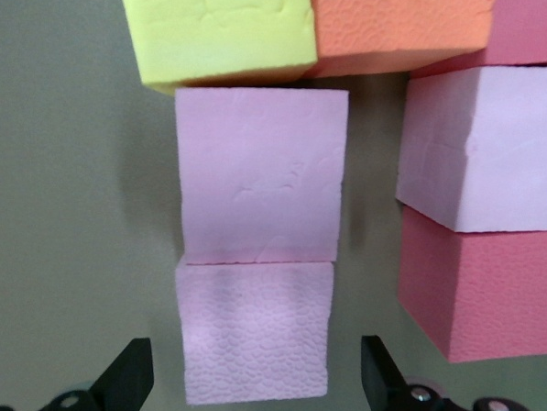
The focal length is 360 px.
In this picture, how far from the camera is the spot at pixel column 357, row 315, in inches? 8.4
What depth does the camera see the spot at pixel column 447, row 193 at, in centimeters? 14.3
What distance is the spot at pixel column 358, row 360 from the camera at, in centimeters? 22.1
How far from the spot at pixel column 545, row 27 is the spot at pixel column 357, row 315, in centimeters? 16.3
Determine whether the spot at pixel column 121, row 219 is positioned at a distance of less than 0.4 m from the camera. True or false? true
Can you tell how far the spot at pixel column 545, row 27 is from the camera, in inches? 4.7
